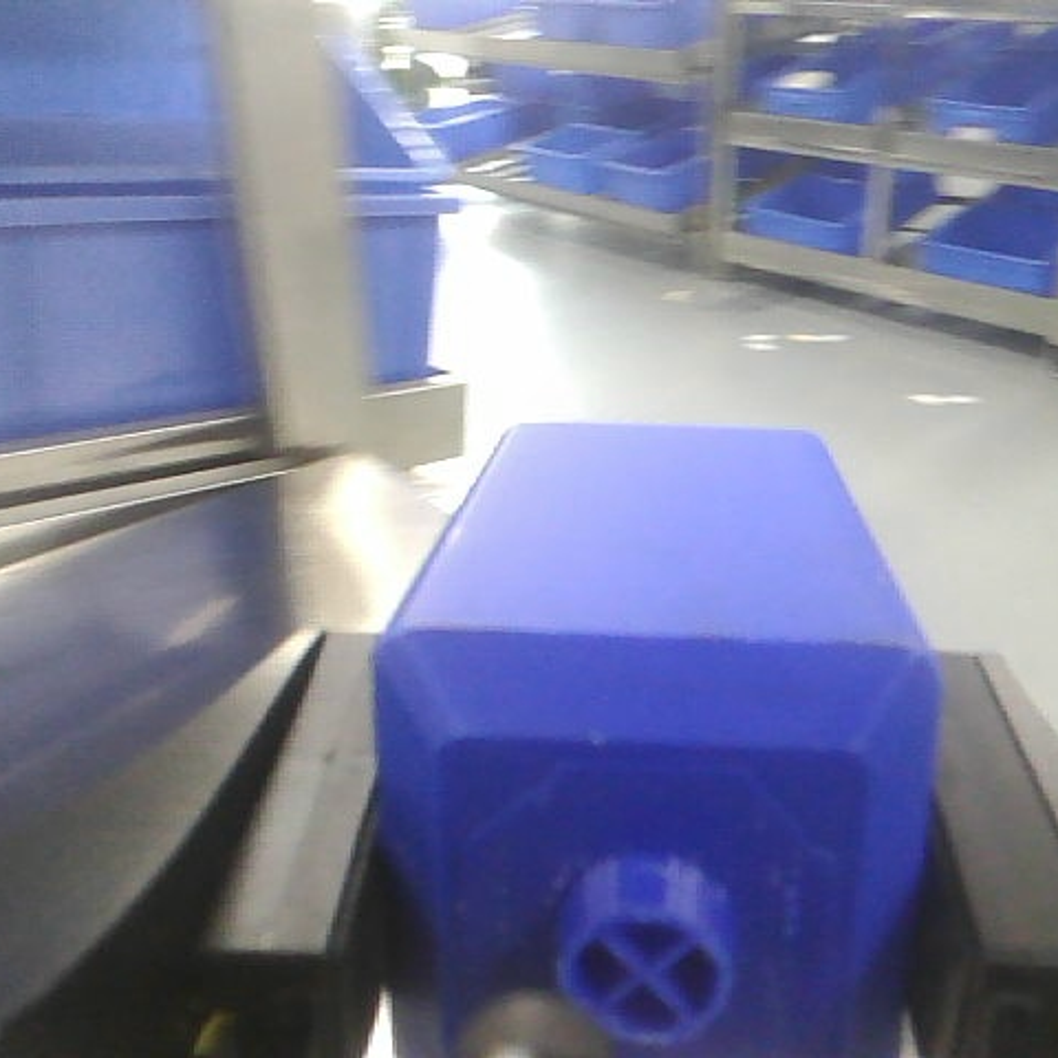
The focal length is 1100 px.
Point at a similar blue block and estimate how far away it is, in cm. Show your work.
Location: (655, 677)
Edge pixels: (380, 741), (933, 741)
Size in pixels = 933 - 380 = 553 px
Physical size ≈ 4.1 cm
Distance = focal length × physical size / size in pixels = 1100 × 4.1 / 553 = 8.2 cm
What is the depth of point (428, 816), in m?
0.078
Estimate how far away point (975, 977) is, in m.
0.072
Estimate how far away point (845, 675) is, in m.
0.079
